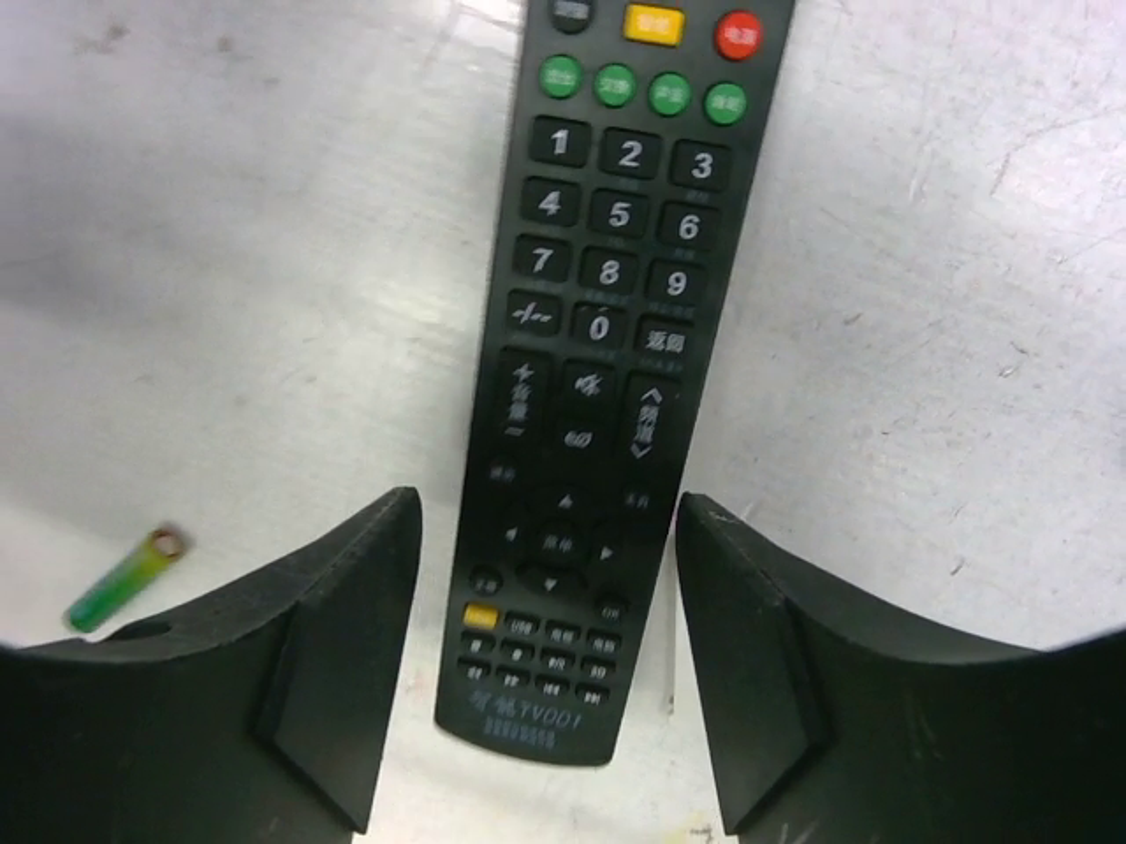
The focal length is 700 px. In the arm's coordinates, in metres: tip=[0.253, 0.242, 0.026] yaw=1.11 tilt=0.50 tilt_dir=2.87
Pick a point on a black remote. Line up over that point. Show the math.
Black remote: pixel (643, 101)
Going straight down, the gripper lands at: (545, 506)
Offset right in the image ≈ 0.016 m
Offset up in the image ≈ 0.080 m
Image right, in the arm's axes = (cos(yaw), sin(yaw)) = (cos(1.11), sin(1.11)) = (0.445, 0.896)
Image up, in the arm's axes = (-sin(yaw), cos(yaw)) = (-0.896, 0.445)
Move = offset right × image right + offset up × image up = 0.016 × (0.445, 0.896) + 0.080 × (-0.896, 0.445) = (-0.065, 0.050) m
Goal = tip + move = (0.253, 0.242) + (-0.065, 0.050) = (0.188, 0.292) m
Distance to move = √((-0.065)² + 0.050²) = 0.082 m
Lined up before the move (within 0.02 m)? 0.082 ≥ 0.02, so no
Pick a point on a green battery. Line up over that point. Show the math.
Green battery: pixel (166, 544)
Going straight down, the gripper lands at: (545, 506)
Offset right in the image ≈ -0.109 m
Offset up in the image ≈ -0.032 m
Image right, in the arm's axes = (cos(yaw), sin(yaw)) = (cos(1.11), sin(1.11)) = (0.445, 0.896)
Image up, in the arm's axes = (-sin(yaw), cos(yaw)) = (-0.896, 0.445)
Move = offset right × image right + offset up × image up = -0.109 × (0.445, 0.896) + (-0.032) × (-0.896, 0.445) = (-0.020, -0.112) m
Goal = tip + move = (0.253, 0.242) + (-0.020, -0.112) = (0.233, 0.130) m
Distance to move = √((-0.020)² + (-0.112)²) = 0.114 m
Lined up before the move (within 0.02 m)? 0.114 ≥ 0.02, so no
